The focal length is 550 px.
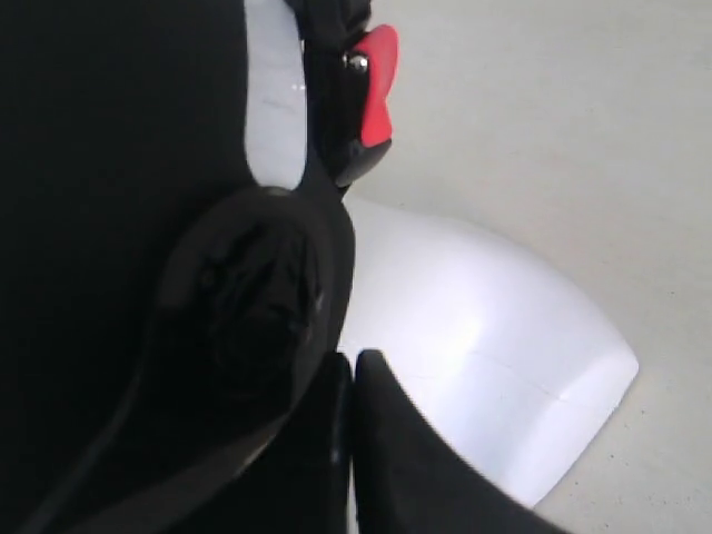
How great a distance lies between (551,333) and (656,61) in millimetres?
189

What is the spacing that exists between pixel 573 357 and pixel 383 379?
20.9 cm

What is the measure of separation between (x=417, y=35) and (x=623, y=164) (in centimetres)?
26.8

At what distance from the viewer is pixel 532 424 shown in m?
0.276

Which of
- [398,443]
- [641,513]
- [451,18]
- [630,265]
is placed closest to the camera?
[398,443]

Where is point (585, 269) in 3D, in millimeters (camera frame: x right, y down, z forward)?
(137, 15, 328)

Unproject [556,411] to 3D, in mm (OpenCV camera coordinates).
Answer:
(102, 84, 279)

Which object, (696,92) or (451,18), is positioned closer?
(696,92)

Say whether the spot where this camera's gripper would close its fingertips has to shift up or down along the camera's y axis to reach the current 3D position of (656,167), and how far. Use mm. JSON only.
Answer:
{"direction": "up", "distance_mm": 76}

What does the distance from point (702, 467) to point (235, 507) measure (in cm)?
27.0

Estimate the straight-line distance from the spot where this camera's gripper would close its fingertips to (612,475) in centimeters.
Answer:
22.6

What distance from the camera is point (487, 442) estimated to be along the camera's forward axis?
0.902 feet

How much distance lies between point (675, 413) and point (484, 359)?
9.5 centimetres

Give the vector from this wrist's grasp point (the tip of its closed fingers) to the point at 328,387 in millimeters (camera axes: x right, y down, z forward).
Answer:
(-4, -7, -23)

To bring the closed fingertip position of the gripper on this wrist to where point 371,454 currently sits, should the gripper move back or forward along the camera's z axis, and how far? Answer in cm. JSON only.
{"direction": "back", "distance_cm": 4.0}

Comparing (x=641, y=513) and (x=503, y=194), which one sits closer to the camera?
(x=641, y=513)

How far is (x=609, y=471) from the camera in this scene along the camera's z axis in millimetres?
285

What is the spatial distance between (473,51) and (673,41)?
0.163 metres

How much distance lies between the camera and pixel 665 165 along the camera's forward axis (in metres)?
0.316

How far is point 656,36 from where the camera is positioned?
1.143 ft

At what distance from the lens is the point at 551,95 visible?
1.287ft

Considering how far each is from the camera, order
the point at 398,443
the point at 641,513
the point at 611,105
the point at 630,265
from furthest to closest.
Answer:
the point at 611,105, the point at 630,265, the point at 641,513, the point at 398,443

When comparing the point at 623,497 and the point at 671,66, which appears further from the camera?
the point at 671,66

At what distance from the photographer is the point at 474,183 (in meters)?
0.414

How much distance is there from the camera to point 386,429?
0.275 ft

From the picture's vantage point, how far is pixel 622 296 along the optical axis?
309 millimetres

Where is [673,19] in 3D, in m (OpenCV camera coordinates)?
(0.198, -0.140, 0.344)
